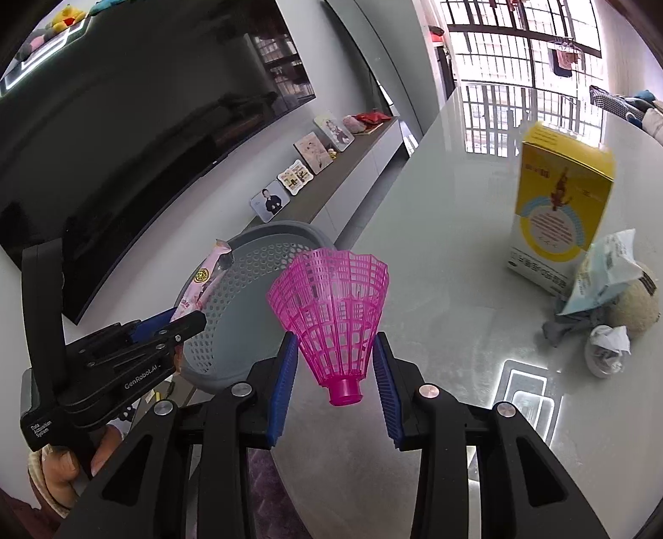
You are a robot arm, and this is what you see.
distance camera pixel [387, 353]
9.9 centimetres
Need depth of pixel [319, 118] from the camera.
124.8 centimetres
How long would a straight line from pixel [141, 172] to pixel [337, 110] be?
126.3 centimetres
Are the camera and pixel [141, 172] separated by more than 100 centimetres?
No
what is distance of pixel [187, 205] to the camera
83.4 centimetres
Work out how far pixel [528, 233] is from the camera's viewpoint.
14.8 centimetres
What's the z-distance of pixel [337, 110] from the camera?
144.8 centimetres
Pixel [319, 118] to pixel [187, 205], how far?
84.7 centimetres
